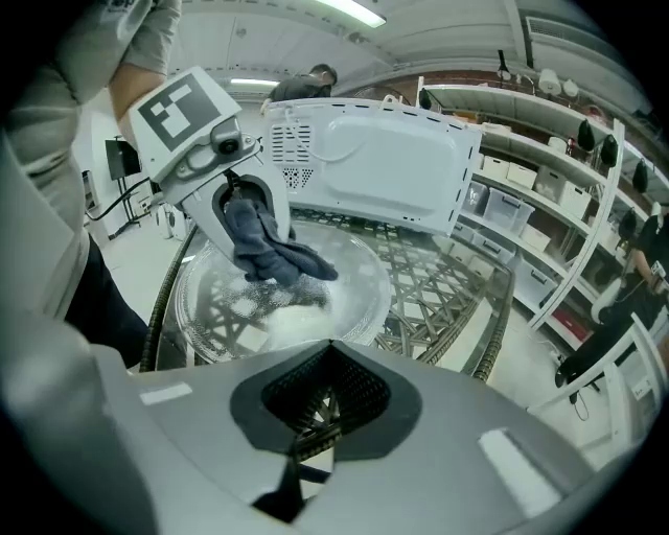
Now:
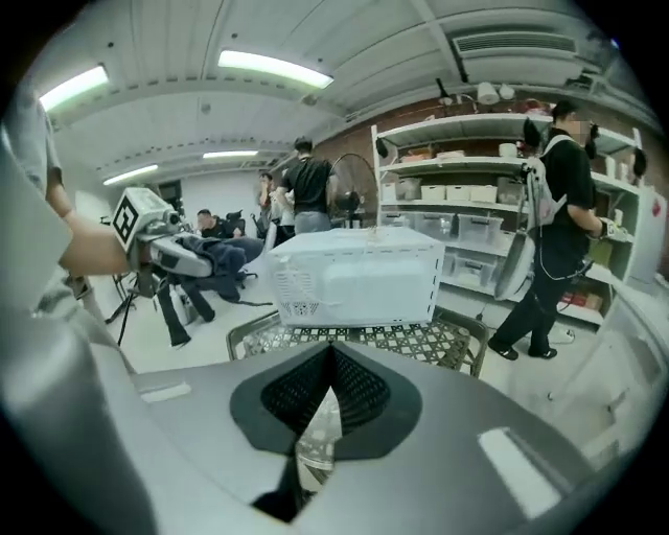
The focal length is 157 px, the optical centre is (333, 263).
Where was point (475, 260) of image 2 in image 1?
[494, 242]
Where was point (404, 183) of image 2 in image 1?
hidden
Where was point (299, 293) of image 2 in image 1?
[293, 153]
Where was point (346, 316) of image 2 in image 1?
[346, 187]
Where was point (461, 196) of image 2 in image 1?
[498, 171]
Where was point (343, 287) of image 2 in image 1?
[349, 142]
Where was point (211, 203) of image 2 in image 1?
hidden
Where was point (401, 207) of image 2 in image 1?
hidden
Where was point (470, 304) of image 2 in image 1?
hidden
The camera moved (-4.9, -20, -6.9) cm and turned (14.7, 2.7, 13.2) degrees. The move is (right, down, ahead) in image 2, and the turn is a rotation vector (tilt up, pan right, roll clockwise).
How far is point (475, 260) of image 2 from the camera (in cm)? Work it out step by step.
Match in image 1: (494, 242)
Lens distortion: too large to triangulate
Estimated depth ≈ 123.4 cm
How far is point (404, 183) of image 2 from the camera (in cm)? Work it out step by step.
Match in image 1: hidden, so can't triangulate
Estimated depth ≈ 154.5 cm
